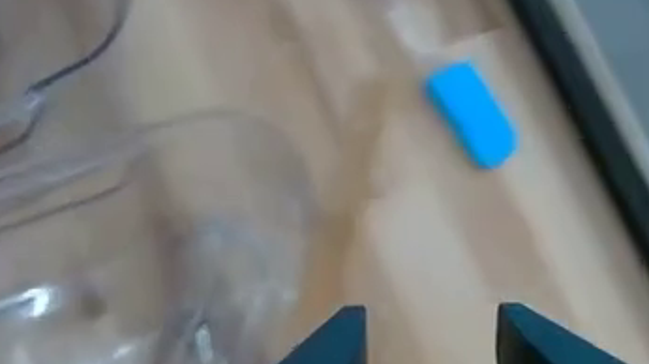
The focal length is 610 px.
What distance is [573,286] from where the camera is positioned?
0.325 m

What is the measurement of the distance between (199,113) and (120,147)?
4.2cm

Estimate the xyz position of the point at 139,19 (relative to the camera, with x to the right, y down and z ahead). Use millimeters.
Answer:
(-96, -84, 340)

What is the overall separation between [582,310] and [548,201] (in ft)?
0.209

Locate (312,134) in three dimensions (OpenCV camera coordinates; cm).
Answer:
(-0.6, -2.5, 33.3)

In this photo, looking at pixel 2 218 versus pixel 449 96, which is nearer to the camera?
pixel 2 218

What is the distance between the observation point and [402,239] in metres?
0.321

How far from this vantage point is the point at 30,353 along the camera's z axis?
0.928 feet

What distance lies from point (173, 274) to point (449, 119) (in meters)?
0.169

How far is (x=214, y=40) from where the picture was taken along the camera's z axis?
34.2cm

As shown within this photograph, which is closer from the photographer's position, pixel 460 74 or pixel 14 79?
pixel 14 79

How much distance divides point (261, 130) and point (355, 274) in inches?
3.55

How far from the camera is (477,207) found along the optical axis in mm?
332

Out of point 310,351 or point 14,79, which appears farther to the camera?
point 14,79

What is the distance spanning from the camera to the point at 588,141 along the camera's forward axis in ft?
1.141

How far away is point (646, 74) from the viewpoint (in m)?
1.401

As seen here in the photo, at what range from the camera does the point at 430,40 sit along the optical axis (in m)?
0.359
